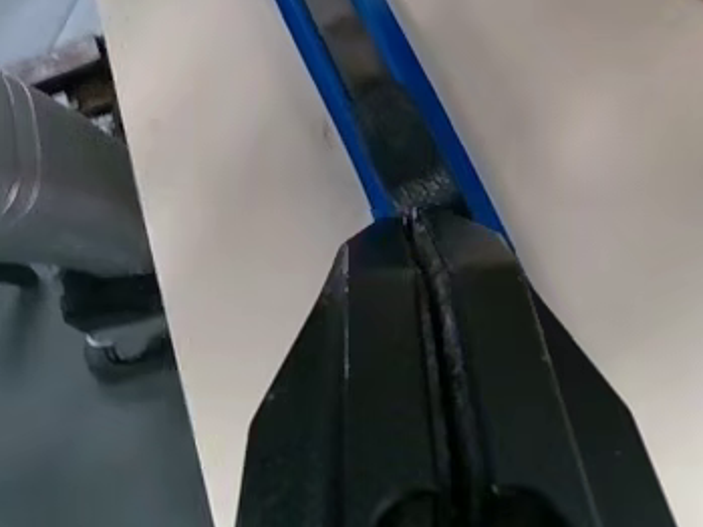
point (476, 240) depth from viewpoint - 0.084 m
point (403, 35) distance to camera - 0.128 m
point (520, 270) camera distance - 0.078 m
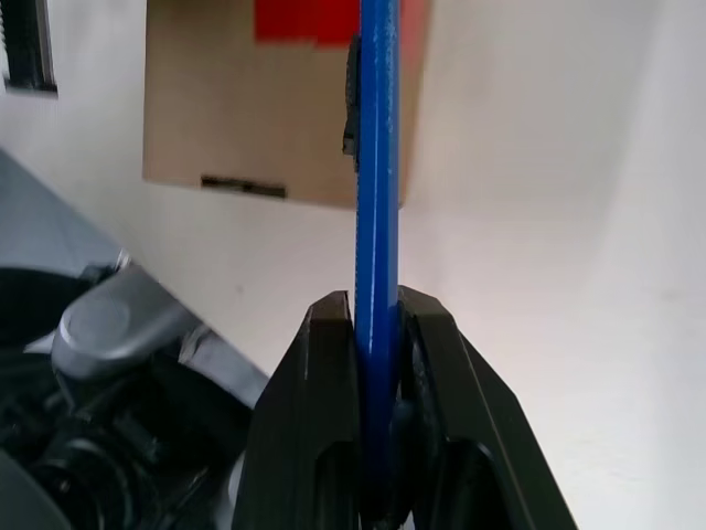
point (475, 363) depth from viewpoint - 0.066 m
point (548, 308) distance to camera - 0.185 m
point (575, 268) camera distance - 0.179 m
